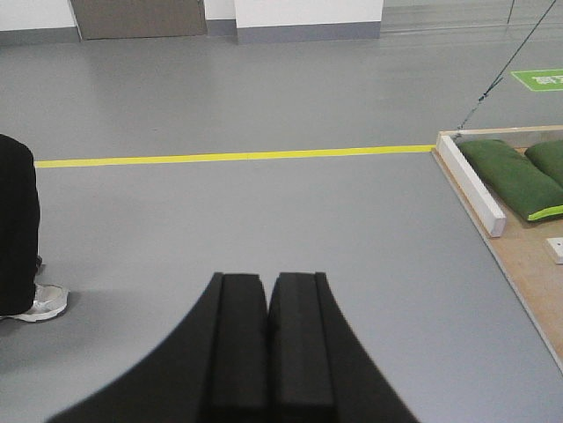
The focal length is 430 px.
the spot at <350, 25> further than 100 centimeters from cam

yes

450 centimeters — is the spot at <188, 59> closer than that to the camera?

yes

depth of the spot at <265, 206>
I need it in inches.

61.0 inches

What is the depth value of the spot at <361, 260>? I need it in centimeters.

131.7 centimeters

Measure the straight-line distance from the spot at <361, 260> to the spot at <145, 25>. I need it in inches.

104.2 inches

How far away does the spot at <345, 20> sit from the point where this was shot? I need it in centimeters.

292.1 centimeters

